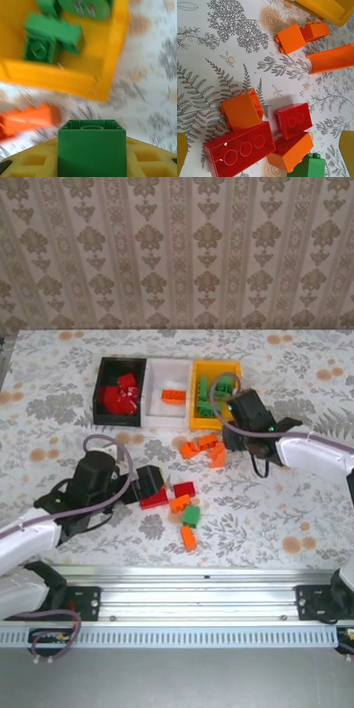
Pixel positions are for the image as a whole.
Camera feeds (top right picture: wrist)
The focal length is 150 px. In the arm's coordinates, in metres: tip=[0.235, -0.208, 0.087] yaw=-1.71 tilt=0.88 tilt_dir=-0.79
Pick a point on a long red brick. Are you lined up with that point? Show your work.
Long red brick: at (239, 149)
Where the gripper would land if lowered vertically: (218, 130)
Error right in the image ≈ 0.012 m
Error up in the image ≈ -0.016 m
Image right, in the arm's axes = (cos(yaw), sin(yaw)) = (cos(-1.71), sin(-1.71)) = (-0.139, -0.990)
Image up, in the arm's axes = (-sin(yaw), cos(yaw)) = (0.990, -0.139)
Move = error right · image right + error up · image up = 0.012 · (-0.139, -0.990) + (-0.016) · (0.990, -0.139) = (-0.018, -0.010) m
Target = tip + move = (0.235, -0.208) + (-0.018, -0.010) = (0.217, -0.218) m
Distance to move = √((-0.018)² + (-0.010)²) = 0.021 m
Lined up (within 0.02 m)? 0.021 ≥ 0.02, so no
